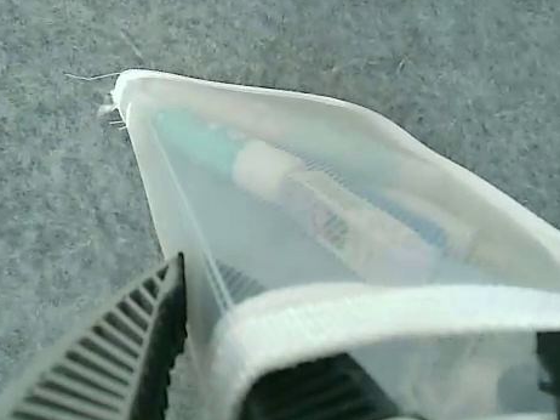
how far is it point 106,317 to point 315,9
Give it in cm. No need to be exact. 22 cm.
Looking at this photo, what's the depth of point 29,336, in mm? 234 mm.
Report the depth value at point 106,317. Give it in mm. 105 mm.
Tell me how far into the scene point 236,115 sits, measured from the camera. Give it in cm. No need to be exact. 26 cm.
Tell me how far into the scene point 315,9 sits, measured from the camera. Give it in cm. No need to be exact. 28 cm.
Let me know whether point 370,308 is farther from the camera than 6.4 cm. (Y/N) Y.
